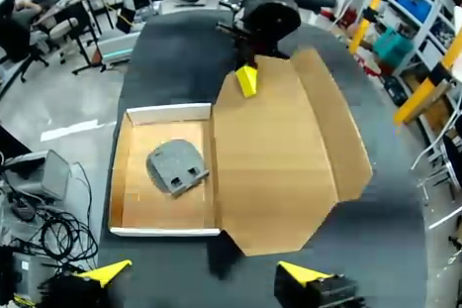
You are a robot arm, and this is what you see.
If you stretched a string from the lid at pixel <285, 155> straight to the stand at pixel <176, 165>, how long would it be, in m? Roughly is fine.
about 0.16 m
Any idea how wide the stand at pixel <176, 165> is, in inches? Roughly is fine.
about 3 in
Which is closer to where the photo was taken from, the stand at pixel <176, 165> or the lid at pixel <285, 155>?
the lid
